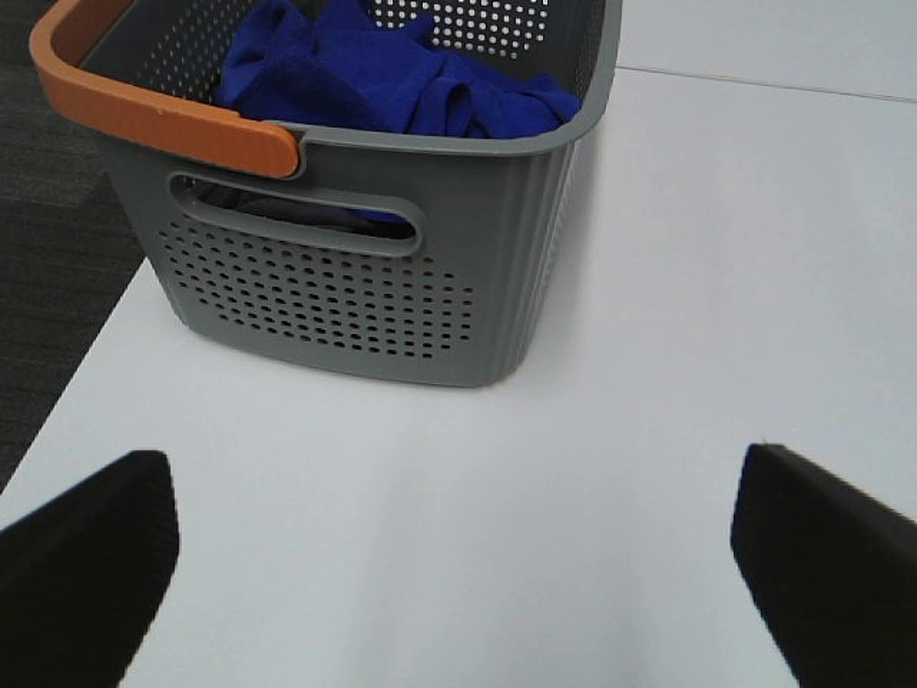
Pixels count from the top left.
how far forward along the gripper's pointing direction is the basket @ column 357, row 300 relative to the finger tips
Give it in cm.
about 24.7cm
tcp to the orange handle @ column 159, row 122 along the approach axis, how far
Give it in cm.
about 20.1cm
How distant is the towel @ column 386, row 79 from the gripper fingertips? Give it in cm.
about 40.8cm
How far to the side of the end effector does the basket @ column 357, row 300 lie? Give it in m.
left by 0.048m
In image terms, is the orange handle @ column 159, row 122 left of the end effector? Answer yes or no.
yes
